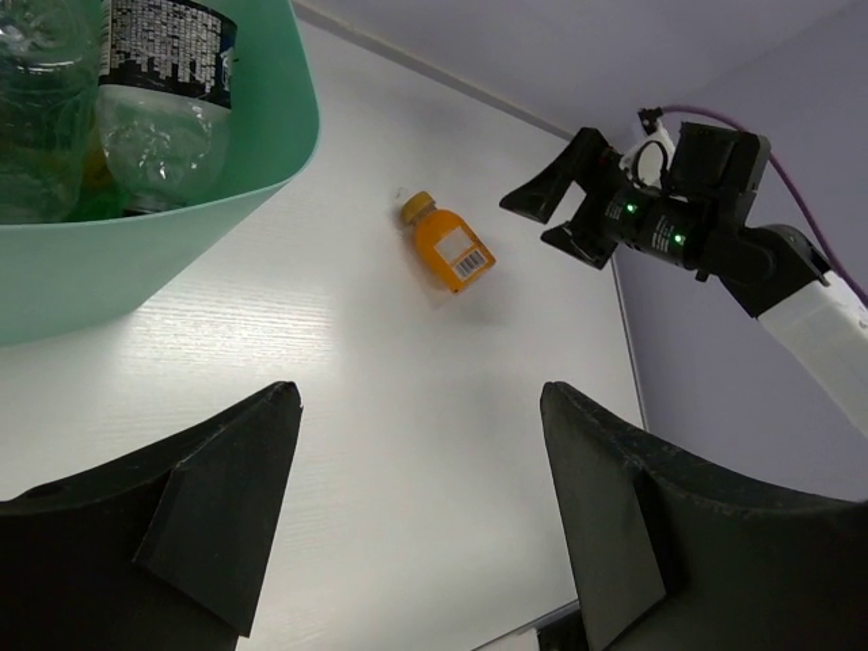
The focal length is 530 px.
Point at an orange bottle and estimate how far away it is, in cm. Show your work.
Location: (450, 250)
Endpoints: (409, 199), (475, 279)
Size in the image = sqrt((475 - 409)^2 + (279 - 199)^2) = 104 px
Real size ≈ 12.1 cm
Depth = focal length * real size / size in the image = 530 * 12.1 / 104 = 61.7 cm
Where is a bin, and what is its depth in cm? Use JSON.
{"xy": [71, 277], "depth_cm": 23.2}
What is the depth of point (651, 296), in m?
0.927
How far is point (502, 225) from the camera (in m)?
0.747
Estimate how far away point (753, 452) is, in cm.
79.8
